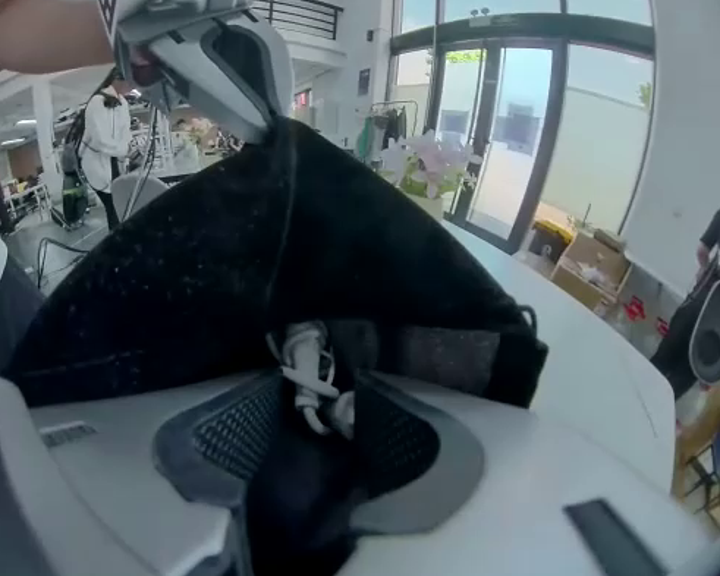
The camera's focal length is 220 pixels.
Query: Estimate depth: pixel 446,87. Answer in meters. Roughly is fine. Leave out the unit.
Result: 2.2
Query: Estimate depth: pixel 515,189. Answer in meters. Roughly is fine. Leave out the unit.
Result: 2.2
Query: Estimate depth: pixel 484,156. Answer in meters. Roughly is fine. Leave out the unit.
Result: 2.3
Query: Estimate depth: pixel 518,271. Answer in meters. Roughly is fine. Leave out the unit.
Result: 0.4
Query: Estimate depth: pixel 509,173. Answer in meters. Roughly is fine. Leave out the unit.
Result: 2.1
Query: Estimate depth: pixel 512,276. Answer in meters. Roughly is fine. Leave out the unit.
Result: 0.4
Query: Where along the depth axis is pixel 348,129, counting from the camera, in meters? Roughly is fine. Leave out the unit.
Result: 3.5
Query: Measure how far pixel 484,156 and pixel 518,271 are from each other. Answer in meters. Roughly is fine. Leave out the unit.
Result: 2.7
